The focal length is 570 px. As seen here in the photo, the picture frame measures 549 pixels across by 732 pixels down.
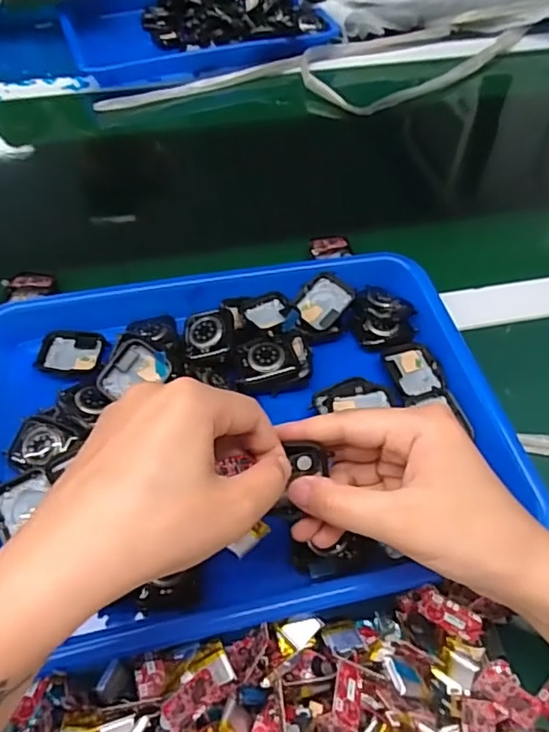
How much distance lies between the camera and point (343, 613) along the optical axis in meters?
0.31

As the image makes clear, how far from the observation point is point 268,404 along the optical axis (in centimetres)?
38.5

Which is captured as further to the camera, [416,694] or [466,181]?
[466,181]

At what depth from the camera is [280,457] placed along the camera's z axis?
27.0 cm

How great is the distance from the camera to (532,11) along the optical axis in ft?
2.41

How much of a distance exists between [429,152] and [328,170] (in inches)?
14.42

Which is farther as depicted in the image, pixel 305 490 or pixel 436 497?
pixel 305 490

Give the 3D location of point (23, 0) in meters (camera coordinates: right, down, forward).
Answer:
(-0.369, -0.538, 0.837)

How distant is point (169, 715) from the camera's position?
24.1 centimetres

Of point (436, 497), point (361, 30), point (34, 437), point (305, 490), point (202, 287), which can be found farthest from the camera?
point (361, 30)

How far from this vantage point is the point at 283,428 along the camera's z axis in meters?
0.28

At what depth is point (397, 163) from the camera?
2.08 m

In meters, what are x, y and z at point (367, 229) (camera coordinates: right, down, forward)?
(0.361, -0.531, 2.221)

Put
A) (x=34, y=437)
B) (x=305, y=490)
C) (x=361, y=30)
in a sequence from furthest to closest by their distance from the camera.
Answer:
(x=361, y=30), (x=34, y=437), (x=305, y=490)

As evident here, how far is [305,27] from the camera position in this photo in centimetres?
70.6

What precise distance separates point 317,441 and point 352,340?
0.15 meters

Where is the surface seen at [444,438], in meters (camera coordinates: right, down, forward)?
(0.075, 0.032, 0.252)

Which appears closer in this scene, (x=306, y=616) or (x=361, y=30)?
(x=306, y=616)

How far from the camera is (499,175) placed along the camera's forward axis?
171.1 centimetres

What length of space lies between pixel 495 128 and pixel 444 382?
1.50 m

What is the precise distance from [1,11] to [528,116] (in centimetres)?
132.0

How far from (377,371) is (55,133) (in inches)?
30.23

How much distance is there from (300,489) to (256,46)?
607 millimetres
